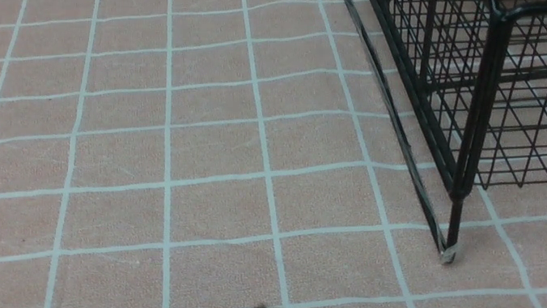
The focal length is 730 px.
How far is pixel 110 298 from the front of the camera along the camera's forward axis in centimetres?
32.1

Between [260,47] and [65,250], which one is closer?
[65,250]

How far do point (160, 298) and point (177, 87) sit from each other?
0.539ft

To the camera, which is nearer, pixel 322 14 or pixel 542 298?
pixel 542 298

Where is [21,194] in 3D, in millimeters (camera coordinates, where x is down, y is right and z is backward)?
(21, -131, -373)

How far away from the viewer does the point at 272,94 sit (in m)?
0.441

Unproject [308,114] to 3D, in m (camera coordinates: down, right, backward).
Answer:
(-0.023, 0.020, -0.425)

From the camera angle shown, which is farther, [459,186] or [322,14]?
[322,14]

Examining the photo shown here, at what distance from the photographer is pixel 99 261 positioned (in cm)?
33.7

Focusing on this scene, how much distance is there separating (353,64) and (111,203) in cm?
18.3

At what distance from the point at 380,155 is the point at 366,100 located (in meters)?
0.051

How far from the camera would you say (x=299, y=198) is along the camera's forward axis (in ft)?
1.214

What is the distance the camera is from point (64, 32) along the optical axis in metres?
0.494

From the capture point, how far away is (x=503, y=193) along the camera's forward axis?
369 millimetres

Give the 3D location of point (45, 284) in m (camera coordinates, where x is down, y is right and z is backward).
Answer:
(0.059, -0.104, -0.327)

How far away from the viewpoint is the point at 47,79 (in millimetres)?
453

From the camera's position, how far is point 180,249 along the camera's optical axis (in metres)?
0.344

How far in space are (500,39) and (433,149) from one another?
12.1cm

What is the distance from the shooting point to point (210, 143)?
0.406 metres

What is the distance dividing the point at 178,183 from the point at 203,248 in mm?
49

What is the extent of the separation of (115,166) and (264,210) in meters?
0.087
